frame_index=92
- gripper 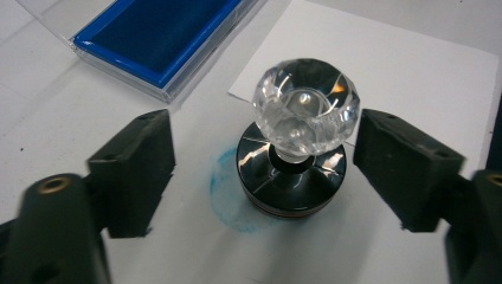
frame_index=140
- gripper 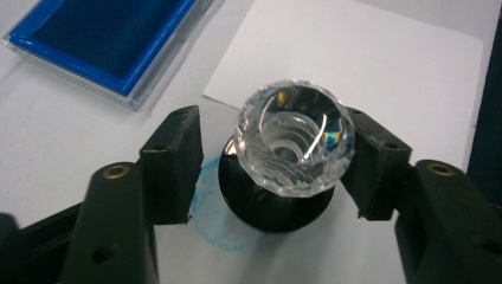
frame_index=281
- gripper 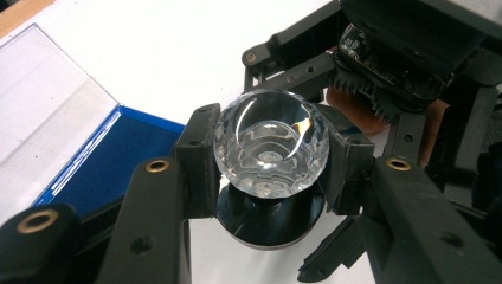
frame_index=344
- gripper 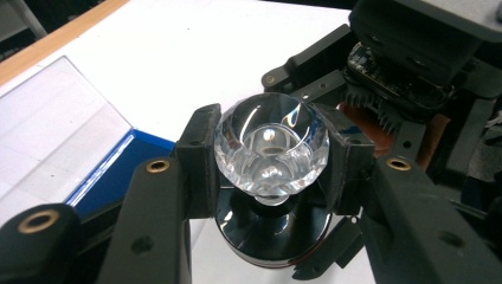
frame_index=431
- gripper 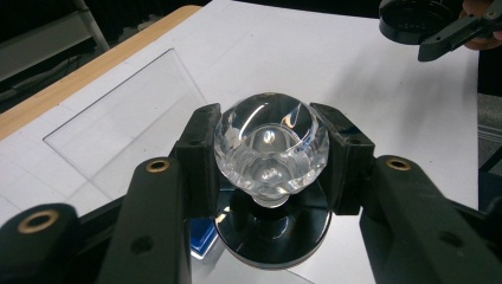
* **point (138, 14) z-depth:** 2047mm.
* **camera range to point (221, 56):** 414mm.
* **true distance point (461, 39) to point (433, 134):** 105mm.
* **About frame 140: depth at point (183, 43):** 162mm.
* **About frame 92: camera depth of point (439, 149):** 72mm.
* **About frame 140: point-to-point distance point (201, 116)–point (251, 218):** 73mm.
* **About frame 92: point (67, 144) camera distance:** 159mm.
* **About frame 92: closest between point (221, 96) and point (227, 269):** Point (227, 269).
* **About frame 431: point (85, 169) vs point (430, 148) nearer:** Point (85, 169).
